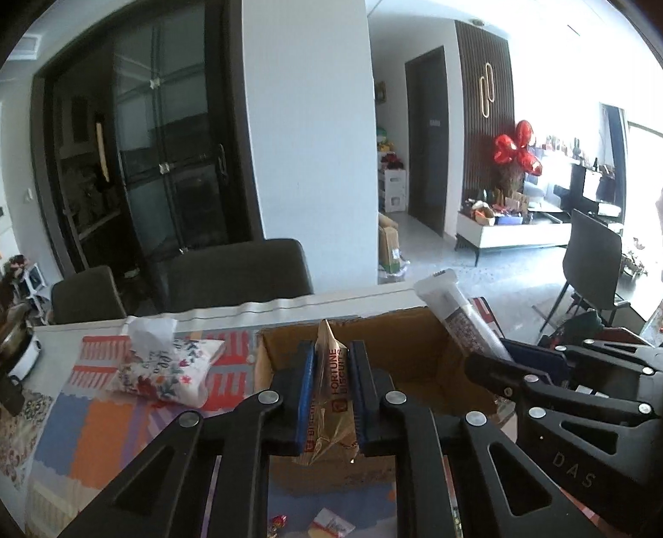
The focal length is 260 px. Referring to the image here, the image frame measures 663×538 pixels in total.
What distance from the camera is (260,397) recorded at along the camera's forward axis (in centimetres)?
7.4

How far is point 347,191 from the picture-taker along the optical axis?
125.2 cm

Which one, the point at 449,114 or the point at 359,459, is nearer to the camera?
the point at 359,459

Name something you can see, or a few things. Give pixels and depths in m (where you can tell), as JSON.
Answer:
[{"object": "floral tissue pack", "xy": [163, 367], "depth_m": 0.325}, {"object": "bar", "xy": [458, 316], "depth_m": 0.137}, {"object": "patterned tablecloth", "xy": [99, 427]}, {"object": "open cardboard box", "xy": [416, 333], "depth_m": 0.286}]

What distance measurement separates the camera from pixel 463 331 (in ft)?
0.43

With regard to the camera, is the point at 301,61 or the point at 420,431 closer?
the point at 420,431

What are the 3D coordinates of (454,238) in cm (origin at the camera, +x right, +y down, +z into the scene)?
(121.4, -30.9, 240.1)

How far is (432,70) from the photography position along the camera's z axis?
206.2cm

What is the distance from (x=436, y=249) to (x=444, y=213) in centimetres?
48.2

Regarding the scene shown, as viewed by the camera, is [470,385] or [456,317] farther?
[470,385]

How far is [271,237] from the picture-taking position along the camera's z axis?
129.0 centimetres

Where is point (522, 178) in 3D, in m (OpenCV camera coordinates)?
(1.832, -0.896, 1.932)

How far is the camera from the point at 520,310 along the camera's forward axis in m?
1.51

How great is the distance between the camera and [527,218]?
1.99 m

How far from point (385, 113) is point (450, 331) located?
4.16m

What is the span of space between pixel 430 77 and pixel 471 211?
161.2 cm

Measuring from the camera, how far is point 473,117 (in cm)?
177.5

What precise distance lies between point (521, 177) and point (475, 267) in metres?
1.02
